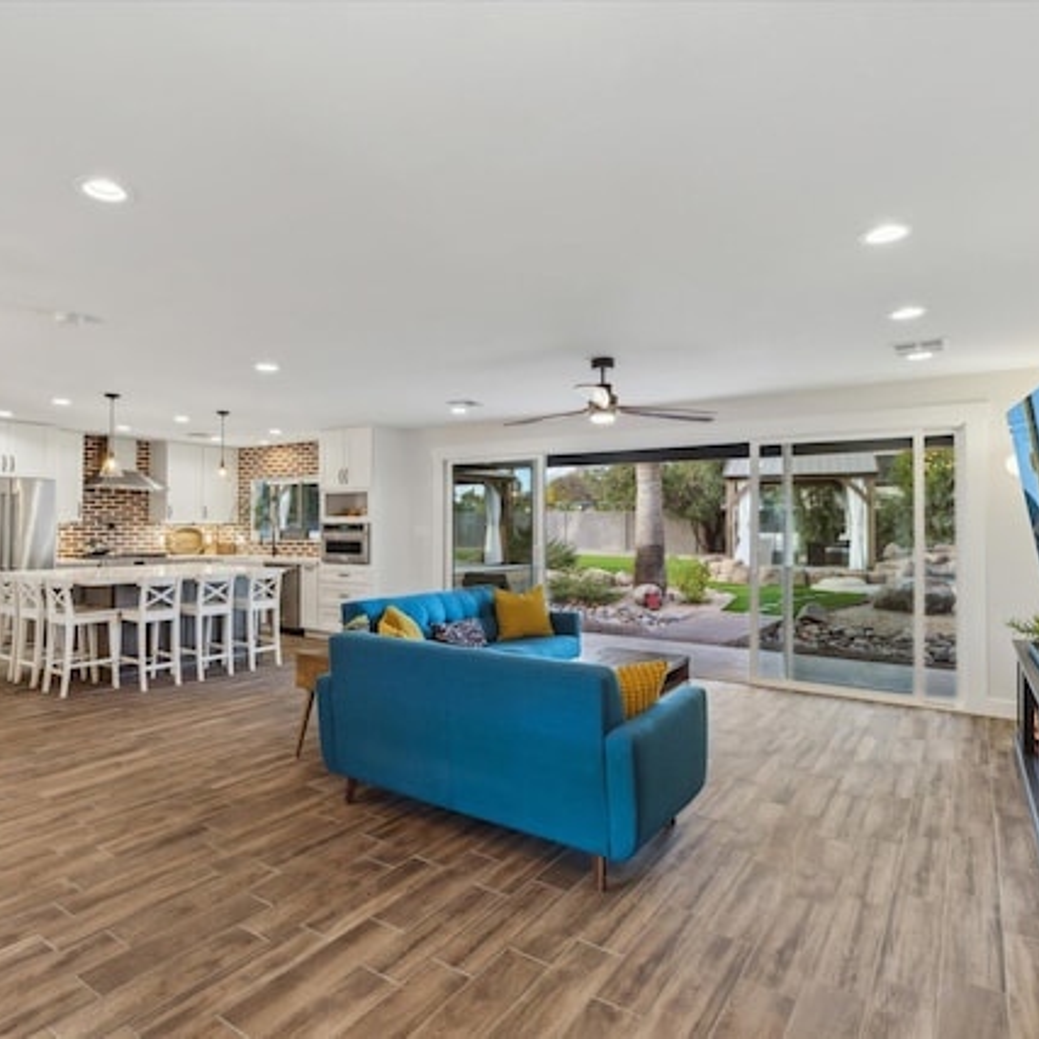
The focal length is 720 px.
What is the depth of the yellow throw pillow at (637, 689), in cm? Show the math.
Endpoints: (633, 662), (633, 718)
Physical size ≈ 22.2 cm
Size in the image = 718 − 662 = 56 px
Depth = focal length × physical size / size in the image = 720 × 22.2 / 56 = 285.4 cm
